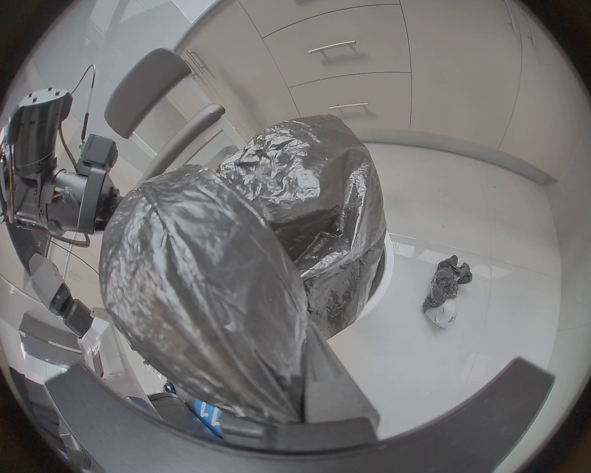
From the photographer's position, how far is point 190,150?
12.72 inches

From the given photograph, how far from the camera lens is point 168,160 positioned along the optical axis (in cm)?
30.8

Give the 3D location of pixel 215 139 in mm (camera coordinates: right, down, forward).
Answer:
(-205, -252, 346)

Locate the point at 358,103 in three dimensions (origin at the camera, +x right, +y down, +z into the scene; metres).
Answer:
(0.231, -0.483, 0.453)

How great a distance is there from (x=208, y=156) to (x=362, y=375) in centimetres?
72.0

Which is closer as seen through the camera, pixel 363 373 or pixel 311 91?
pixel 363 373

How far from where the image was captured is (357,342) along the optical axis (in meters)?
0.369

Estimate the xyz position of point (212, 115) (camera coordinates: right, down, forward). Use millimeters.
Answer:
(-195, -284, 292)

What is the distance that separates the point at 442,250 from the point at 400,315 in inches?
9.09

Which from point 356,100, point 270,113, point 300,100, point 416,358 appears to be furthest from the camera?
point 270,113

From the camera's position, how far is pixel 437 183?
446 millimetres

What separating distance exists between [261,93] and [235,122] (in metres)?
0.283

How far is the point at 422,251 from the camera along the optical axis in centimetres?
39.7

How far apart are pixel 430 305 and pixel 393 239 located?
220 millimetres

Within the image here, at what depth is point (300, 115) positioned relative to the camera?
60.4 cm

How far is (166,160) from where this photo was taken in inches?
11.98

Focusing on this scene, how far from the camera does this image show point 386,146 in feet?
1.965

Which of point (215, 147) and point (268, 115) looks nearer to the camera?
point (215, 147)

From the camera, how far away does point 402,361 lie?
0.988 feet

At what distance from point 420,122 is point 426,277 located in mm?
533

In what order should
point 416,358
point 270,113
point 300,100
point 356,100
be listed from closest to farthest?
point 416,358, point 356,100, point 300,100, point 270,113

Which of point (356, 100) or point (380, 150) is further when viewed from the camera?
point (380, 150)

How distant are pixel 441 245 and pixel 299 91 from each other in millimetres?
744
